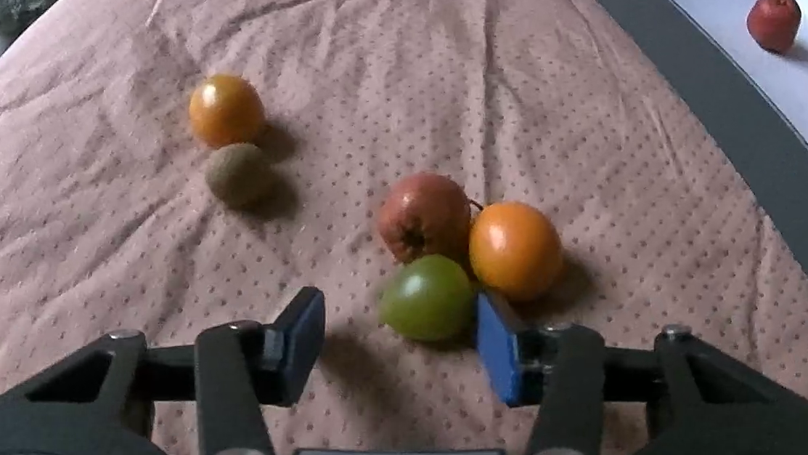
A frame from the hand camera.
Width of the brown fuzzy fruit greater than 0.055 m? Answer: No.
